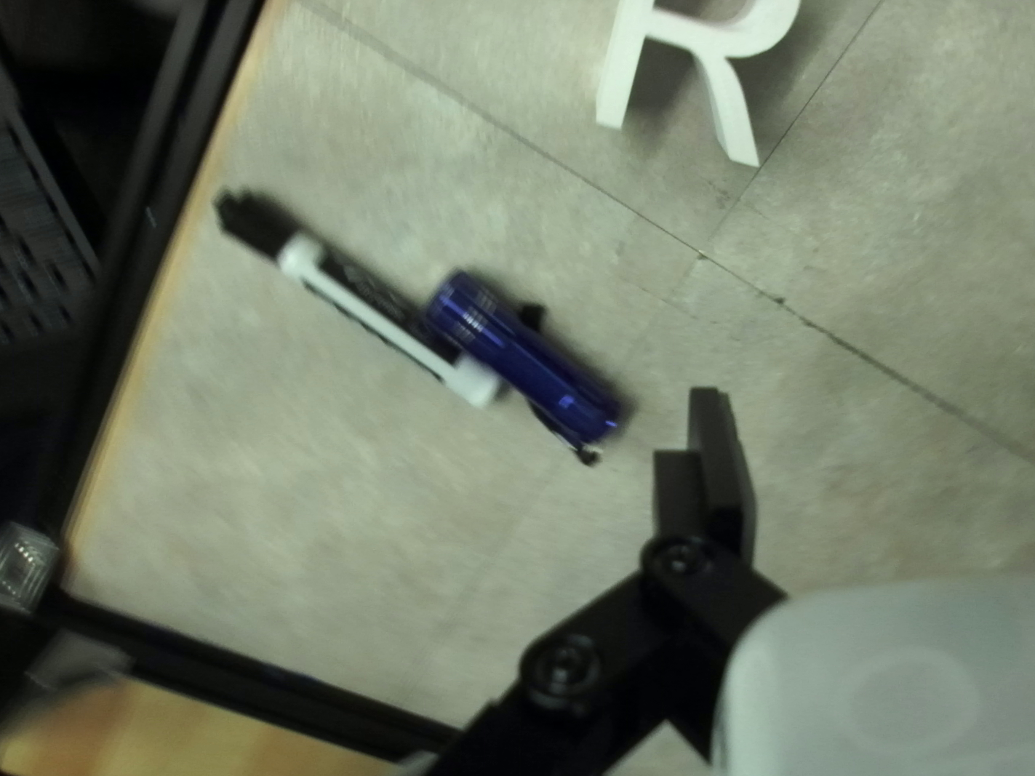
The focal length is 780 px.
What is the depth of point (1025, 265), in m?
0.319
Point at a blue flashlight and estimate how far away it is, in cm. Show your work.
Location: (516, 356)
Opposite edges: (438, 290), (606, 433)
Span in pixels = √((606 - 438)² + (433 - 290)²) = 221 px
True span ≈ 8.8 cm
Distance = focal length × true span / span in pixels = 780 × 8.8 / 221 = 31.1 cm
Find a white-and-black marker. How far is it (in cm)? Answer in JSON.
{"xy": [380, 313], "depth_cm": 30.1}
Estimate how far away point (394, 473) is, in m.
0.355
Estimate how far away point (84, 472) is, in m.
0.352
